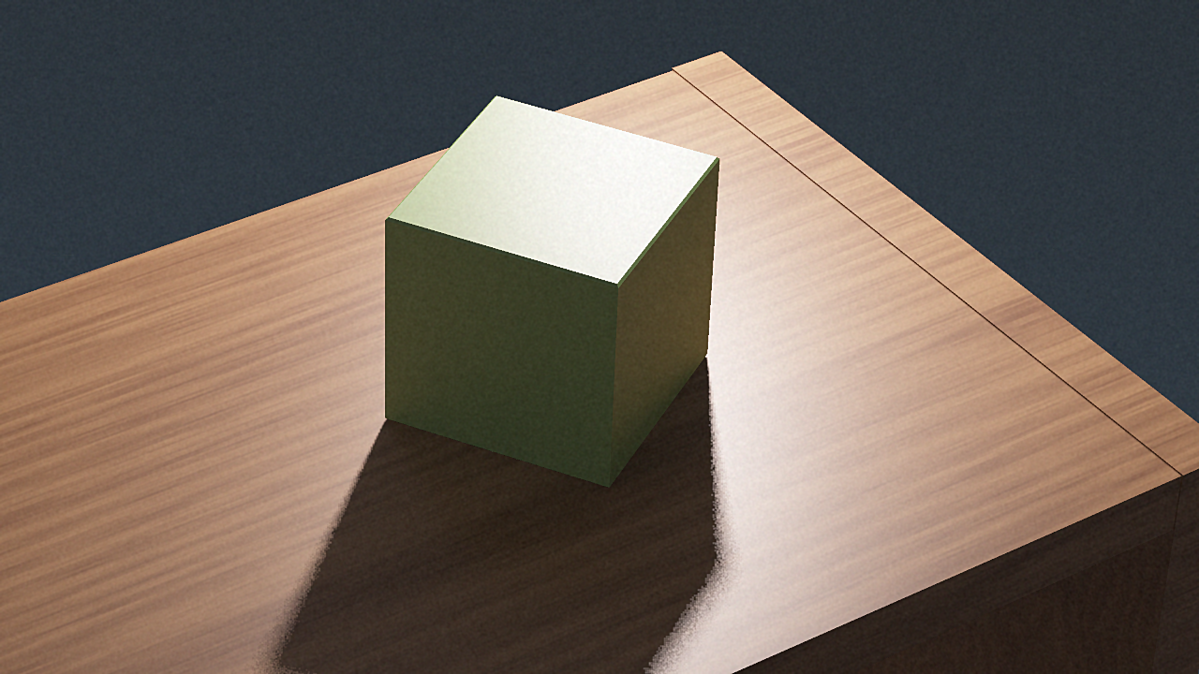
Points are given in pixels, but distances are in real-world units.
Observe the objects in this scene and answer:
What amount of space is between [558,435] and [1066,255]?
2052mm

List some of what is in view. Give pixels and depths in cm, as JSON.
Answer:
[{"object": "block", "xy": [549, 288], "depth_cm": 83.8}]

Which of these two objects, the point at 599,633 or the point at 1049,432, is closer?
the point at 599,633

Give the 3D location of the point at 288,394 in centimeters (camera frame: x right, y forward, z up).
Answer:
(-7.2, 88.7, -1.3)

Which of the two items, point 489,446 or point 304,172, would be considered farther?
point 304,172

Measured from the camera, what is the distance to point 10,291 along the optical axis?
2796 millimetres

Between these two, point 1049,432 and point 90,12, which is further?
point 90,12

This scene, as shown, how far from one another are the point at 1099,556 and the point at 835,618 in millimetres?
76

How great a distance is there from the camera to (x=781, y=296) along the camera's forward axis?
0.925m

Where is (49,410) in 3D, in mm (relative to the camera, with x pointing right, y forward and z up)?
(-127, 879, -17)

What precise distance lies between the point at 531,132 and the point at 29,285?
196.9cm

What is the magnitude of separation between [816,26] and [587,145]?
2.273 meters

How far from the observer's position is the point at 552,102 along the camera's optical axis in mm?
3025

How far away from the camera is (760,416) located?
887 millimetres

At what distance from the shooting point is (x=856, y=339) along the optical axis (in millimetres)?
912

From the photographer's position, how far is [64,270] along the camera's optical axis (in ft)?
9.253

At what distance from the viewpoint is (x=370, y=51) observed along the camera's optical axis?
10.090ft

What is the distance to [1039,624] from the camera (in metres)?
0.943
